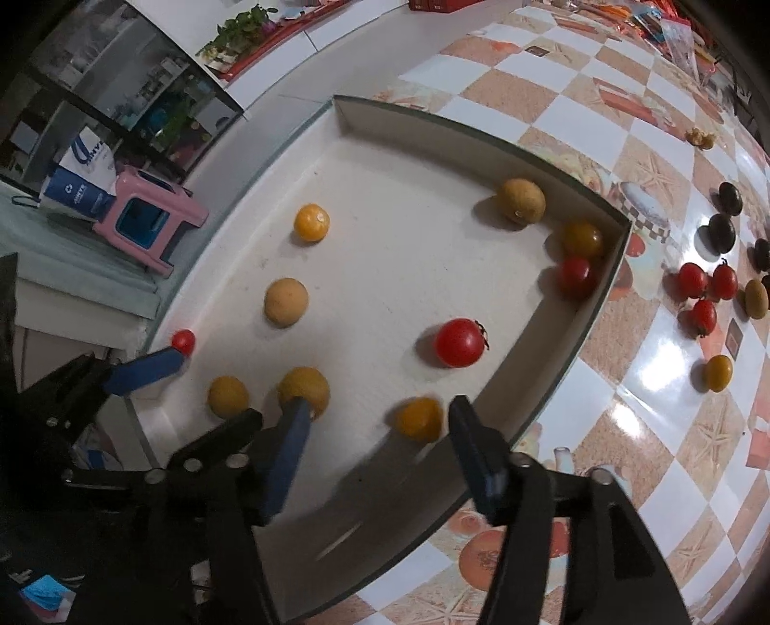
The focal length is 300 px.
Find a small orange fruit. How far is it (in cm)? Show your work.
Location: (311, 222)
Edges: (300, 237), (323, 209)
Span in the image = √((323 - 300)² + (237 - 209)²) = 36 px
Actual span ≈ 2.1 cm
Depth = focal length × actual span / span in the image = 300 × 2.1 / 36 = 17.5 cm
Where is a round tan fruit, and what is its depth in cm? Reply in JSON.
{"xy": [287, 298], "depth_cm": 15.0}
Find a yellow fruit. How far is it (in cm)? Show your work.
Location: (306, 382)
Edges: (282, 380), (329, 400)
Span in the image = √((329 - 282)² + (400 - 380)²) = 51 px
Actual span ≈ 2.5 cm
Depth = focal length × actual span / span in the image = 300 × 2.5 / 51 = 14.7 cm
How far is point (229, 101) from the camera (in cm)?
104.9
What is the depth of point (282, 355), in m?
0.168
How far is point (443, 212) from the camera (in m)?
0.158
